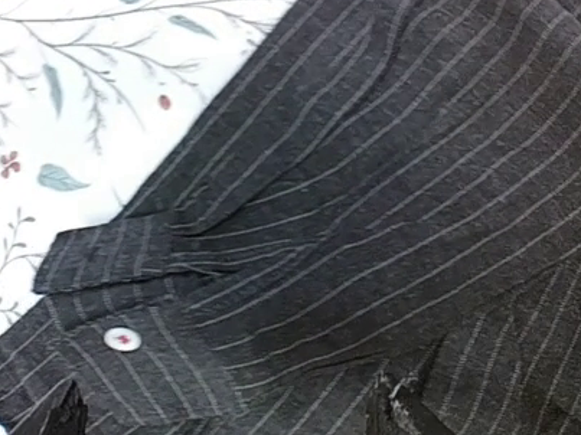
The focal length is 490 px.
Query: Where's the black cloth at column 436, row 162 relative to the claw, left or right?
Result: Right.
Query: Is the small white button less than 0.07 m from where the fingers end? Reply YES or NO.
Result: NO.
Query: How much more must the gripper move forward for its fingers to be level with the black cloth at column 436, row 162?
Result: 0.096 m.
